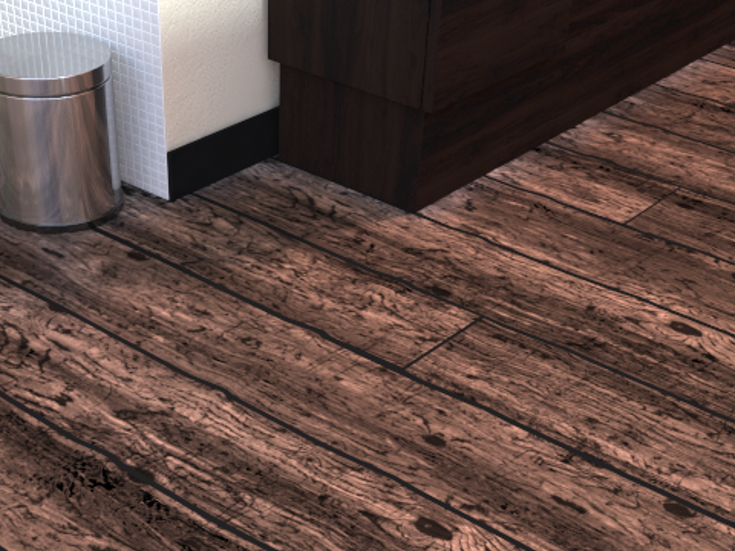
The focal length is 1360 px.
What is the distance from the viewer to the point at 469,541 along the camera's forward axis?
165cm

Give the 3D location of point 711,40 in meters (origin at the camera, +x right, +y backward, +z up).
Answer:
(0.77, -3.13, 0.53)

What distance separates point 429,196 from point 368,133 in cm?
15

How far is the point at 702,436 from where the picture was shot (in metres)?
1.86

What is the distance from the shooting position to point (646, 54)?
2.89 m

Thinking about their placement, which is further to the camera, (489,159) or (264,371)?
(489,159)

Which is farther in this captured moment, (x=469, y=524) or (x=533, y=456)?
(x=533, y=456)

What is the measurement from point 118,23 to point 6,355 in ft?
2.10

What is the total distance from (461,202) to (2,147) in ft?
2.63

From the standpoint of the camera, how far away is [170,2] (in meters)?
2.23

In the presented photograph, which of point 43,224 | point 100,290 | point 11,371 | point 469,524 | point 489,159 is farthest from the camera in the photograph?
point 489,159

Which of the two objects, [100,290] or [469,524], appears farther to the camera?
[100,290]

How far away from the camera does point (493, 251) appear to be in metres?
2.29

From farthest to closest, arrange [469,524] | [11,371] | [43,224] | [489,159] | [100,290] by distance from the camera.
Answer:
[489,159]
[43,224]
[100,290]
[11,371]
[469,524]

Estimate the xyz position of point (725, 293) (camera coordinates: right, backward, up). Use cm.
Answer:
(57, -220, -3)

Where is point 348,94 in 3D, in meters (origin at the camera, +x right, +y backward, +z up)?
(-0.03, -2.38, 0.31)

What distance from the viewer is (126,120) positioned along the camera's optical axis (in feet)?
7.81

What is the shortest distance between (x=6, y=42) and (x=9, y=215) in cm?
28

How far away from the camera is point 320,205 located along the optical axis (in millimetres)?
2411

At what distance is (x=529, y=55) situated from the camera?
2447 mm

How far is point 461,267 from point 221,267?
39 centimetres

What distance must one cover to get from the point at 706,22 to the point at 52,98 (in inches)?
61.9

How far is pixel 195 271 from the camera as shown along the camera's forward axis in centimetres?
219
